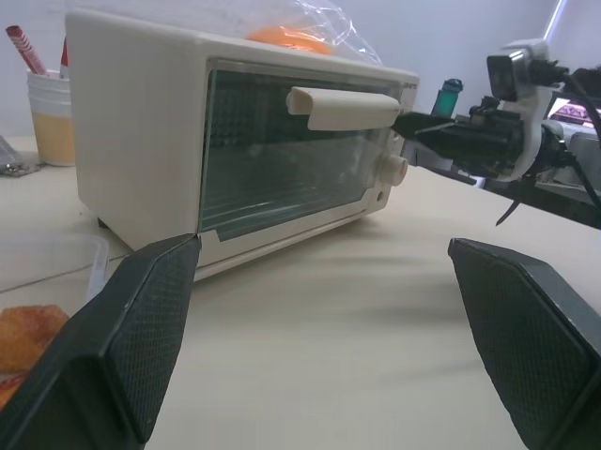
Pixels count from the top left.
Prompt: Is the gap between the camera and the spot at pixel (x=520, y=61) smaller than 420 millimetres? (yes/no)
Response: yes

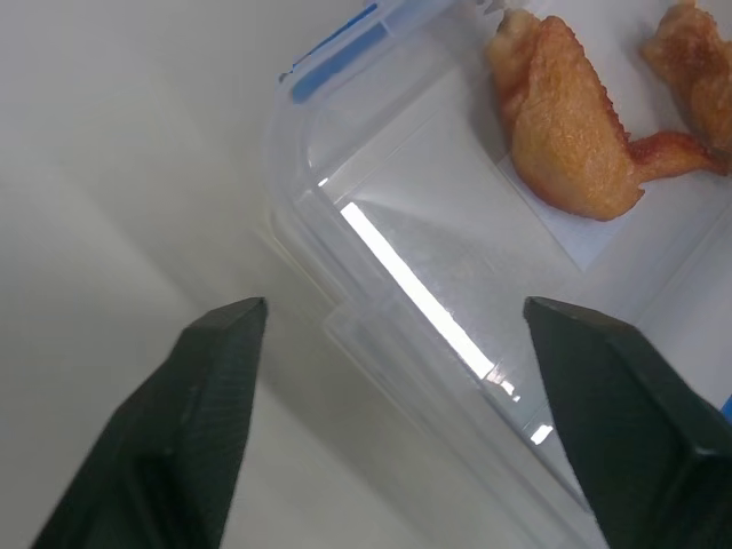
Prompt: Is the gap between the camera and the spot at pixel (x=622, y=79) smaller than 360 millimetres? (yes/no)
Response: yes

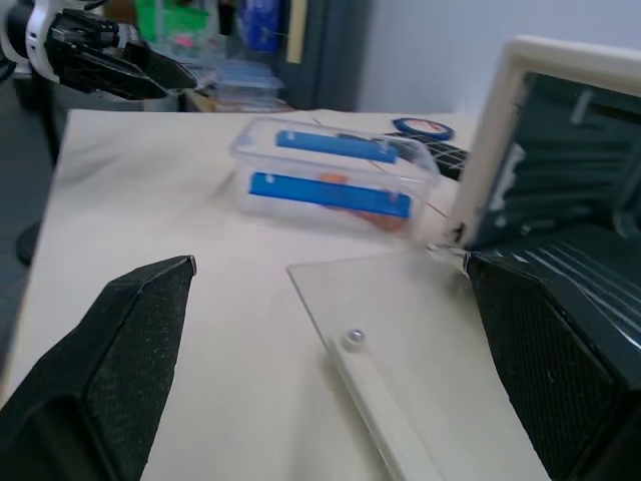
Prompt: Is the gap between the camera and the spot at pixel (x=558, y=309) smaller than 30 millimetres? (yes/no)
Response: no

